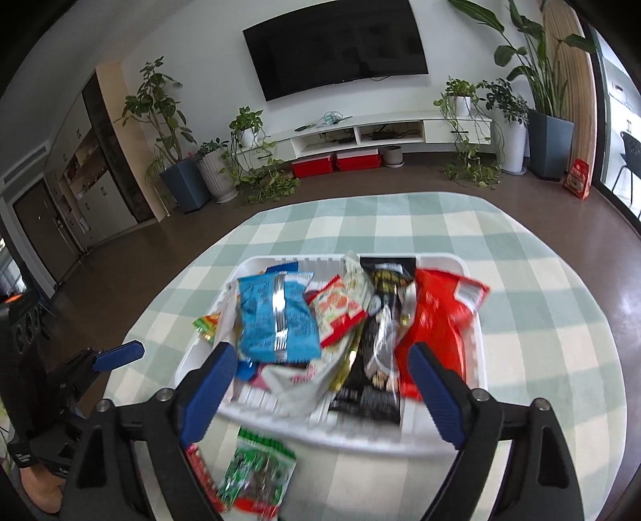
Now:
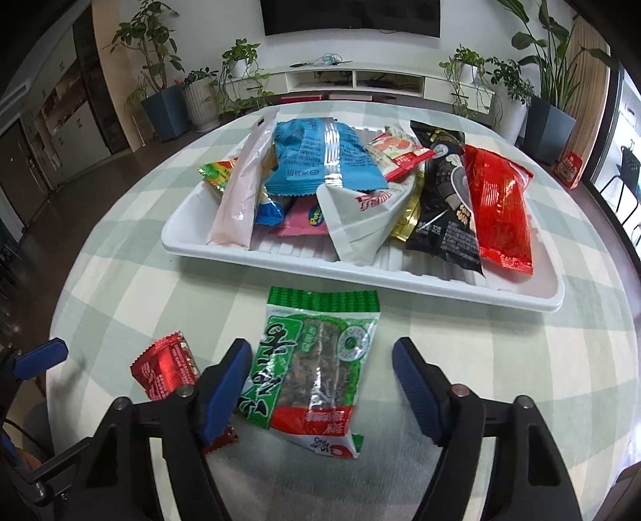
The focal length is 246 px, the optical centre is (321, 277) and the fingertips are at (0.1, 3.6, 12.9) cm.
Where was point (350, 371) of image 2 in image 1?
[275, 491]
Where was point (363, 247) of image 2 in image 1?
[300, 406]
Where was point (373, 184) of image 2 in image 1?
[310, 354]
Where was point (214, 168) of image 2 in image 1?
[204, 322]
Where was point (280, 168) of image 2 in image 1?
[244, 338]
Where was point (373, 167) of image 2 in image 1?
[312, 334]
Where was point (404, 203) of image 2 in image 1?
[334, 368]
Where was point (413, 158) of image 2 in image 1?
[346, 322]
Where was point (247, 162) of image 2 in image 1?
[223, 327]
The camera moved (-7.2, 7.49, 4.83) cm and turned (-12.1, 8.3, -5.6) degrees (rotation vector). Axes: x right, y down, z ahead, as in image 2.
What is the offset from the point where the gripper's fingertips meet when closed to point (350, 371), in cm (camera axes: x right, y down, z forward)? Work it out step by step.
Match in image 1: (275, 491)
Lens distortion: too large to triangulate
Depth ≈ 9.5 cm
Right of the camera ≈ 1.2 cm
Down from the camera ≈ 3.8 cm
Offset = (right, down, depth) - fingertips = (1.2, 3.8, 9.5) - (0.1, 3.6, 12.9) = (1.1, 0.2, -3.4) cm
Is that point where the fingertips would close? maybe
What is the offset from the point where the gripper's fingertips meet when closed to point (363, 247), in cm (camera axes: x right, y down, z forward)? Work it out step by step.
Match in image 1: (300, 406)
Lens distortion: large, but it mostly cancels out here
Without the rotation = (300, 406) rotated by (12.1, -8.3, 5.6) degrees = (257, 344)
Parallax in x = 257 - 363 = -106 px
Pixels from centre = 257 - 321 = -64 px
Depth = (focal length * move right - pixels from centre * move ahead) / parallax = (246 * (-7.2) - (-64) * 4.83) / (-106) = (-1771.2 - (-309.12)) / (-106) = -1462.08 / (-106) = 13.8 cm
Right of the camera = (x - centre x) * depth / focal length = (363 - 321) * 13.8 / 246 = 2.4 cm
Down from the camera = (y - centre y) * depth / focal length = (247 - 277) * 13.8 / 246 = -1.7 cm
Offset = (right, down, depth) - fingertips = (2.4, -1.7, 13.8) - (0.1, 3.6, 12.9) = (2.3, -5.3, 0.9) cm
Is that point where the fingertips would close? no
